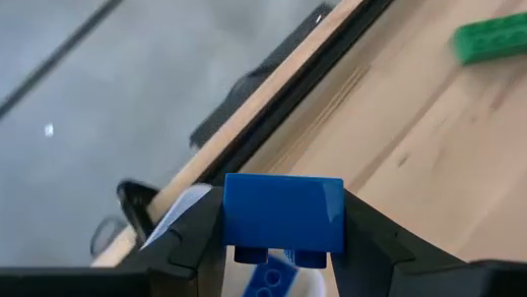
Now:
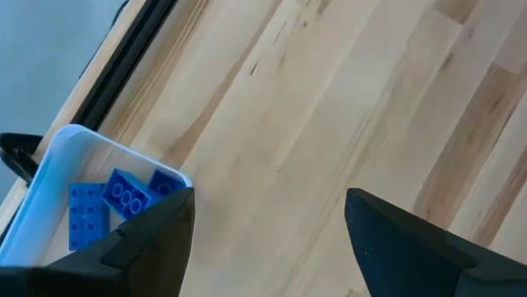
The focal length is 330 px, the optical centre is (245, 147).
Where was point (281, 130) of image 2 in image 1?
[433, 239]
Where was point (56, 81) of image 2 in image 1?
[162, 138]
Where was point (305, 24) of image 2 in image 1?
[473, 119]
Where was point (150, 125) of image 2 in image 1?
hidden
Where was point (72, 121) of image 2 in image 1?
[196, 181]
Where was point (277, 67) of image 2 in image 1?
[434, 162]
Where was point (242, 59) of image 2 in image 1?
[391, 147]
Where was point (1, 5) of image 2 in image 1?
[136, 69]
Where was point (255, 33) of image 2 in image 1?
[410, 120]
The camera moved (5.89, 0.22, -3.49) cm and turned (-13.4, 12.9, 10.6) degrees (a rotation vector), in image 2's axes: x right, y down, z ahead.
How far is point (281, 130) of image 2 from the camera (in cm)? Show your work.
Match in image 1: (433, 239)
Lens distortion: small
Without the rotation = (433, 239) rotated by (13.4, -12.9, -10.6) degrees = (346, 130)
Disparity in x = 346 − 281 = 65 px
Pixels from centre = 346 − 245 = 101 px
Depth = (focal length × move right − pixels from centre × move ahead) / disparity = (330 × 5.89 − 101 × (-3.49)) / 65 = (1943.7 − (-352.49)) / 65 = 2296.19 / 65 = 35.3 cm
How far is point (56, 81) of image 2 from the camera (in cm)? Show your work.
Match in image 1: (162, 138)
Lens distortion: small
Without the rotation = (162, 138) rotated by (13.4, -12.9, -10.6) degrees = (65, 80)
Disparity in x = 65 − 56 = 9 px, too small to triangulate
Depth ≈ 126.6 cm
